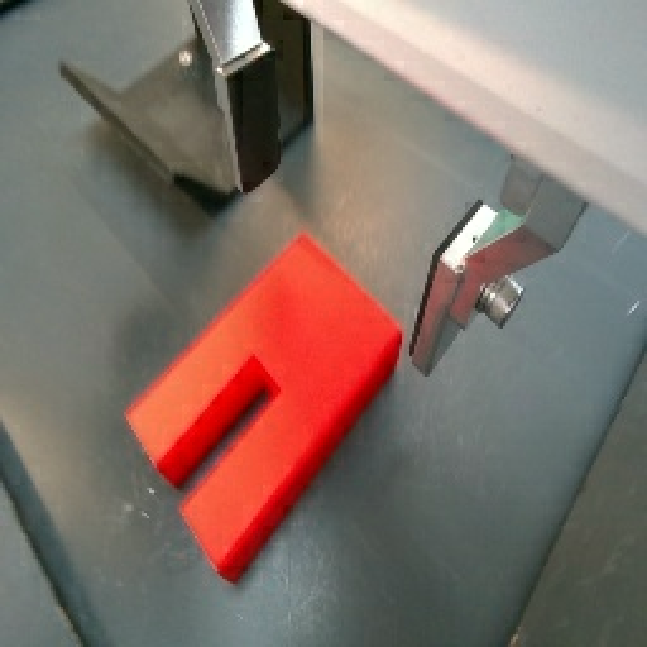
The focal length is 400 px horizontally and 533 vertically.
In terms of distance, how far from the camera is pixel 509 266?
103mm

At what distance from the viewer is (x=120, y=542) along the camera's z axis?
0.533 ft

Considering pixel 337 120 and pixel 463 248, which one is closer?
pixel 463 248

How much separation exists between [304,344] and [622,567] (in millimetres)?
124

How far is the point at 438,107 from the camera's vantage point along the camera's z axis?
0.265 meters

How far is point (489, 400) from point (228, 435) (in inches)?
4.68

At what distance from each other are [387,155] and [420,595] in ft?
0.608

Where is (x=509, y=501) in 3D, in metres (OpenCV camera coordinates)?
(0.079, 0.055, 0.160)

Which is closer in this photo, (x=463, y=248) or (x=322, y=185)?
(x=463, y=248)

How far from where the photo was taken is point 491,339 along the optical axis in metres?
0.191

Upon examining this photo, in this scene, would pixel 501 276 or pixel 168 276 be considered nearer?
pixel 501 276

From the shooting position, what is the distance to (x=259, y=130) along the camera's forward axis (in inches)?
6.35

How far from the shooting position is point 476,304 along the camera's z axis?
0.386 ft

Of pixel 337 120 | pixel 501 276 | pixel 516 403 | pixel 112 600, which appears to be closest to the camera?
pixel 501 276

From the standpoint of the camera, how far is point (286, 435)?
152 mm

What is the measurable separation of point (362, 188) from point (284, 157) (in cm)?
5.4

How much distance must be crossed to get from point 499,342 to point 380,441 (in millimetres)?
70

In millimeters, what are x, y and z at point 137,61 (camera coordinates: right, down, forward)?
(-139, -153, 305)

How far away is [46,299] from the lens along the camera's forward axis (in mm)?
216

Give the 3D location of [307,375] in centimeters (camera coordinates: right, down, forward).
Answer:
(-0.4, 1.6, 16.2)

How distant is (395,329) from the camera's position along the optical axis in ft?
0.551

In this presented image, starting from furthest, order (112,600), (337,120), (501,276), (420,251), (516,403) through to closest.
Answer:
(337,120) > (420,251) > (516,403) > (112,600) > (501,276)

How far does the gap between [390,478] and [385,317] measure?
52 millimetres
